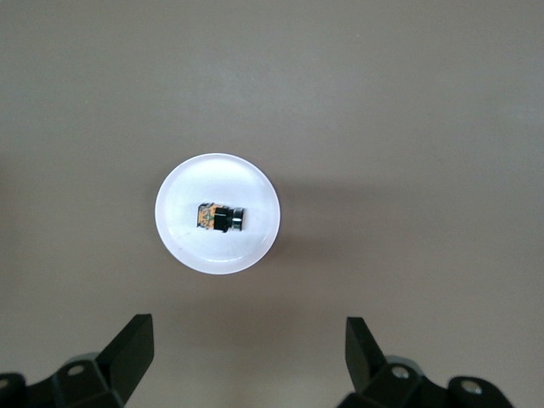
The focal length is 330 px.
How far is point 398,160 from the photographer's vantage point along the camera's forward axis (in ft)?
1.621

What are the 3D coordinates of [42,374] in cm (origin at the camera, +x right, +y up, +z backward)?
(-39.2, -28.7, -55.2)

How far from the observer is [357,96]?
47.4 cm

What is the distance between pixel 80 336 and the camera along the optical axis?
0.540m

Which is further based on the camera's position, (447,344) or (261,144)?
(447,344)

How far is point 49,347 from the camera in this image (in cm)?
54.3

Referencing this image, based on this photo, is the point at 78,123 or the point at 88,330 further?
the point at 88,330

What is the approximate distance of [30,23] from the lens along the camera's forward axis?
445mm

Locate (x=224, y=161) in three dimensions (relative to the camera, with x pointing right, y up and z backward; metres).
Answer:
(-0.072, 0.063, -0.480)

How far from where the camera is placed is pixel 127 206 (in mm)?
499

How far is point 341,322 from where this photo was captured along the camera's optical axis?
546 millimetres

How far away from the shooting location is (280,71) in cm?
46.5

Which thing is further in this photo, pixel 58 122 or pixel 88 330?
pixel 88 330

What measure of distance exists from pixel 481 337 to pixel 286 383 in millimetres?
343

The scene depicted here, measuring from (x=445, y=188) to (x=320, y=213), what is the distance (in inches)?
7.74

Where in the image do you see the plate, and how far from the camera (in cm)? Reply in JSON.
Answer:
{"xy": [180, 245], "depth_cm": 50.8}

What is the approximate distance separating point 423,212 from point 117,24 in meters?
0.522

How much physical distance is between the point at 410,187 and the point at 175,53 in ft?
1.299
